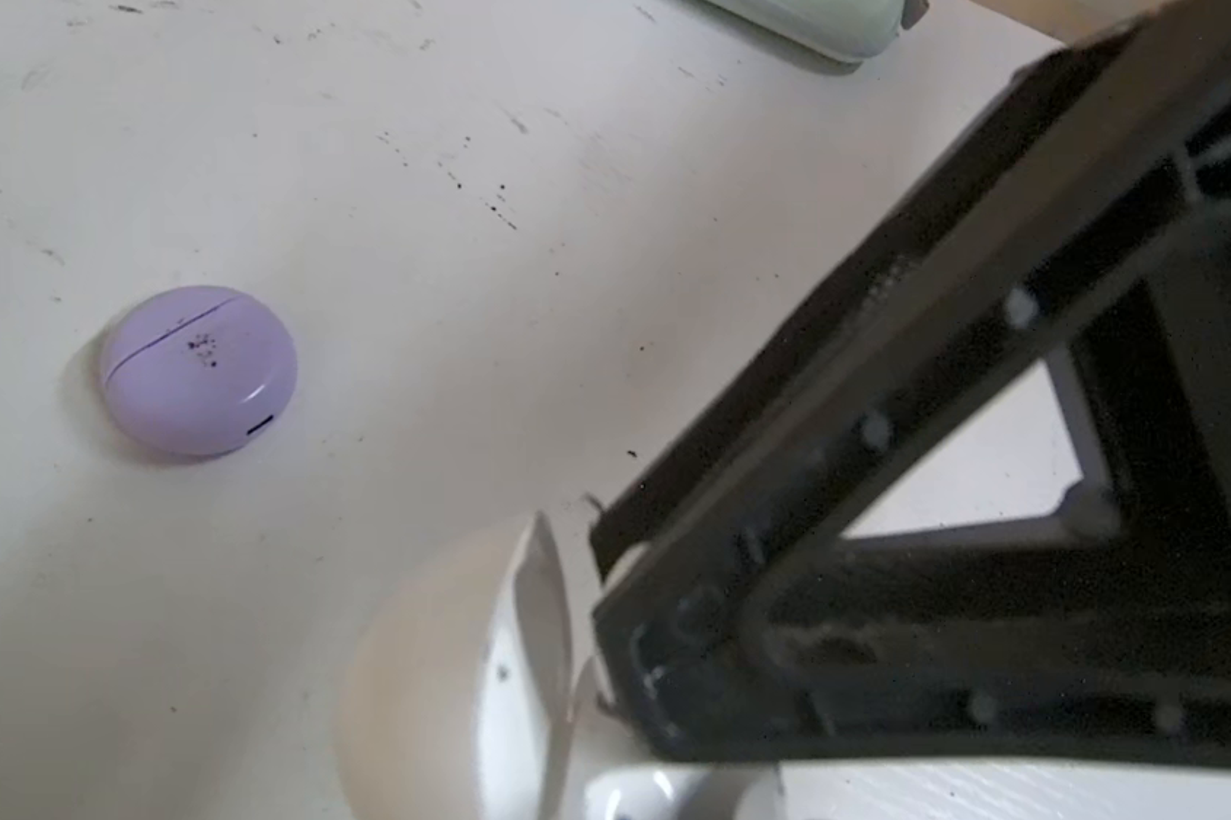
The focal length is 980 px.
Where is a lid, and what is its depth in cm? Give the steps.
Location: (459, 672)
Edges: (341, 695), (553, 724)
Size in pixels = sqrt((553 - 341)^2 + (724 - 695)^2) = 214 px
True size: about 1.9 cm
Depth = focal length * true size / size in pixels = 980 * 1.9 / 214 = 8.7 cm
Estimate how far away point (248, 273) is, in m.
0.318
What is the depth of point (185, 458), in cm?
27.2
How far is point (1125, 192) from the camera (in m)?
0.073
